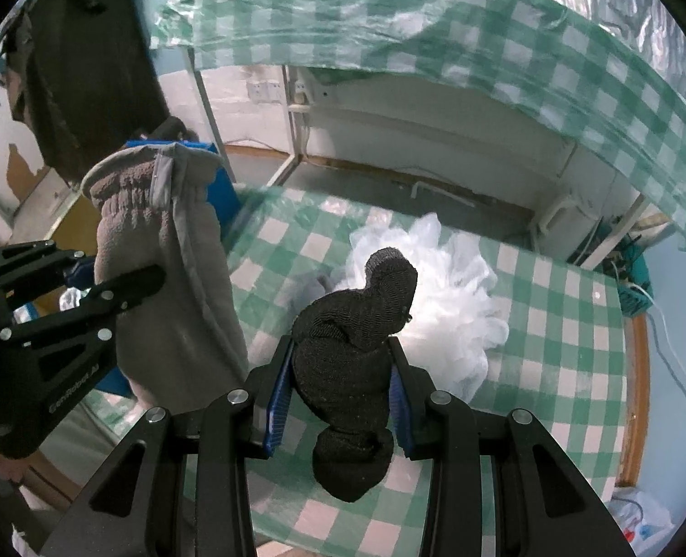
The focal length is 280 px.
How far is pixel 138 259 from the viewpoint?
0.407 feet

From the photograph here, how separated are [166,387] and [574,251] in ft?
3.271

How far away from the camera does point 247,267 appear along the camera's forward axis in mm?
316

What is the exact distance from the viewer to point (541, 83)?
21.6 cm

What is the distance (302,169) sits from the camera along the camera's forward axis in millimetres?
971

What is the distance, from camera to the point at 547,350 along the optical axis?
273 mm

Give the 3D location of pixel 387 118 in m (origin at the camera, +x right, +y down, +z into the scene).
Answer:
(0.135, -0.479, 0.741)

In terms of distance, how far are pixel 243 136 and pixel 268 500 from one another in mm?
1157

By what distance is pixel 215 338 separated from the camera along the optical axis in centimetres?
16.5

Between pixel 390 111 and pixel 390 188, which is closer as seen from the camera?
pixel 390 111

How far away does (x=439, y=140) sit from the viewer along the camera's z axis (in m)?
0.738

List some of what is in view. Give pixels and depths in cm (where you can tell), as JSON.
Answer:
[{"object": "green checked table", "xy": [554, 343], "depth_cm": 27.5}, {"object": "bunched black knit sock", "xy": [355, 352], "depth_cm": 9.2}, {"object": "dark-clothed person", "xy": [92, 80]}, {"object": "white mesh bath pouf", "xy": [450, 293]}]

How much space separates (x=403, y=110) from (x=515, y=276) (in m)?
0.610

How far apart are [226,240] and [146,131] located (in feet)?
3.425

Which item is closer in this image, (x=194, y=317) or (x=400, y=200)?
(x=194, y=317)

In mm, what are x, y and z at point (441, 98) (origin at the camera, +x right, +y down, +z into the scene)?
(267, -485, 614)

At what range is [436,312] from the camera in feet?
0.616

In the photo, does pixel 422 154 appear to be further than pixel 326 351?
Yes
